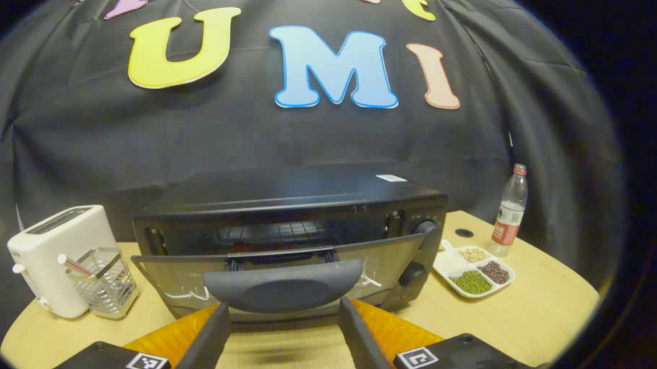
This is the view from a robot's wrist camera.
The surface at (124, 129) is at a depth of 40.8 cm.
The surface at (278, 125) is at a depth of 56.6 cm.
The surface at (395, 213) is at a depth of 25.1 cm.
The surface at (398, 286) is at a depth of 27.6 cm.
The surface at (314, 86) is at a depth of 58.2 cm.
The surface at (207, 66) is at a depth of 46.8 cm.
The depth of the surface at (321, 53) is 57.4 cm.
